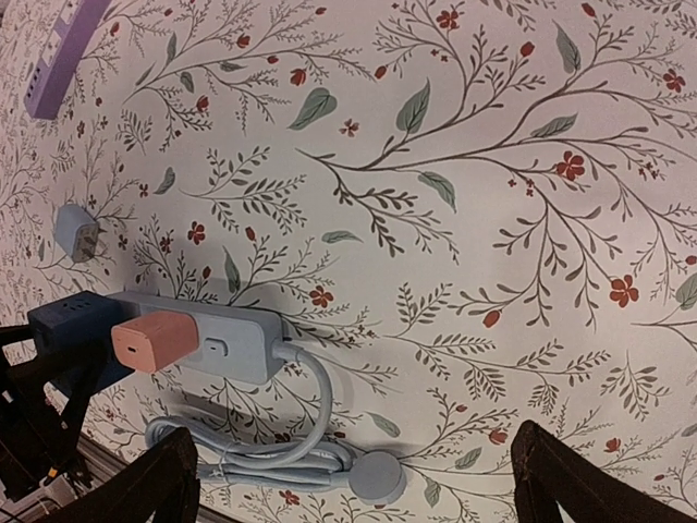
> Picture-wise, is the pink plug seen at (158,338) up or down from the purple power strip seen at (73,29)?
down
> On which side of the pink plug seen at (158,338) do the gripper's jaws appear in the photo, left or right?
right
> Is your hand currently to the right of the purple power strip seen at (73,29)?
Yes.
